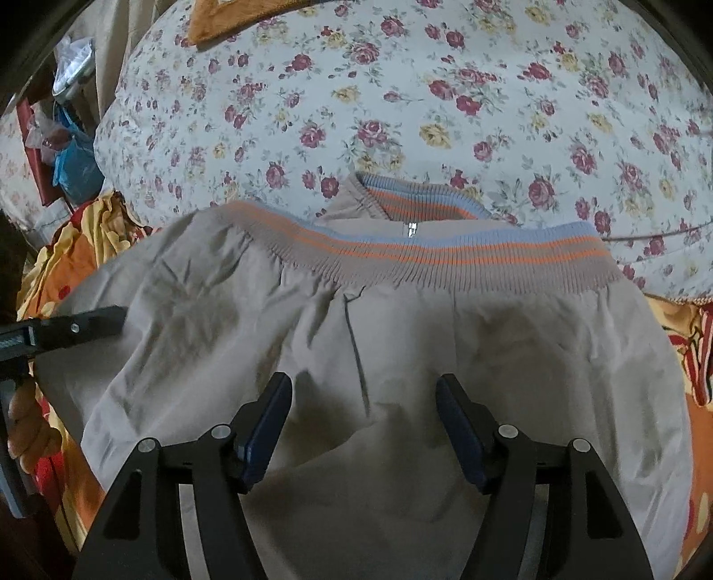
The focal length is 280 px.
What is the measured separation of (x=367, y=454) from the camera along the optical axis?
0.095 metres

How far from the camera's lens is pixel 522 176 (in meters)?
0.179

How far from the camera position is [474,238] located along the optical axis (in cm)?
16.9

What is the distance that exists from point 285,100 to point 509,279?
0.920 feet

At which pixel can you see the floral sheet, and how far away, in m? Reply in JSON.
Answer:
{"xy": [401, 111], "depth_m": 0.197}

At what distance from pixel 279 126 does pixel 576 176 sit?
0.963 ft

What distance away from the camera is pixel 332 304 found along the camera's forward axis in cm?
15.1

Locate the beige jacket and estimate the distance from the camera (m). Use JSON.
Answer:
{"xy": [401, 357], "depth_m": 0.124}

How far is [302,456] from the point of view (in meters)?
0.099

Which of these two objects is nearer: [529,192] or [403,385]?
[403,385]

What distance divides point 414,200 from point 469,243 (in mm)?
63

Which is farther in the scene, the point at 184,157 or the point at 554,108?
the point at 184,157

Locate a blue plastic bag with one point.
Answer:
(75, 165)

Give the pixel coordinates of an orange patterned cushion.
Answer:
(223,18)

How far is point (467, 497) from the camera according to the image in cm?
7.6

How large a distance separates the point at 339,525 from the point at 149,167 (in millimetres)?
536

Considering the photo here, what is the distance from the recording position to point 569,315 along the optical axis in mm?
117

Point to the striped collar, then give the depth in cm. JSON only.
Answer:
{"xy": [414, 201], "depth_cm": 20.6}

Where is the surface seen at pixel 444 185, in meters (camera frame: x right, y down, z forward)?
(0.068, -0.096, 0.201)

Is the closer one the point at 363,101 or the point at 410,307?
the point at 410,307

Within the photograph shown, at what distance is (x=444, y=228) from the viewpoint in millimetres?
188

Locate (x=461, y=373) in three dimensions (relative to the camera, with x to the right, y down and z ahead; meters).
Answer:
(0.046, 0.032, 0.118)
